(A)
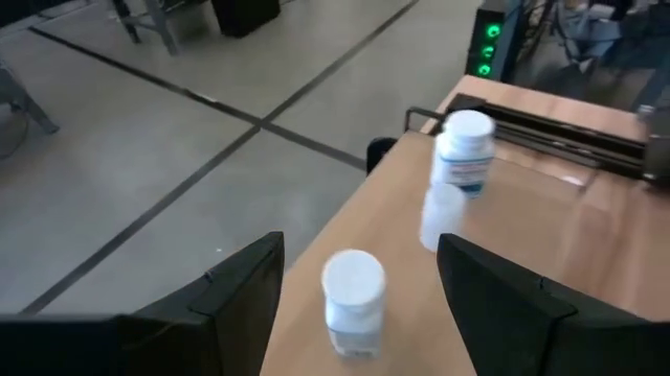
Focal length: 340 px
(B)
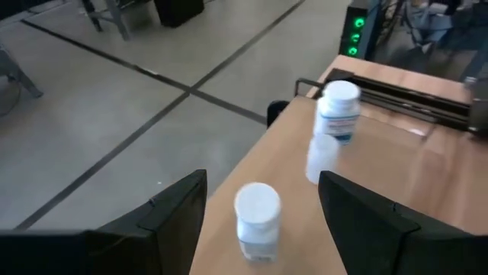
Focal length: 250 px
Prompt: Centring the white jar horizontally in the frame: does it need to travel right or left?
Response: left

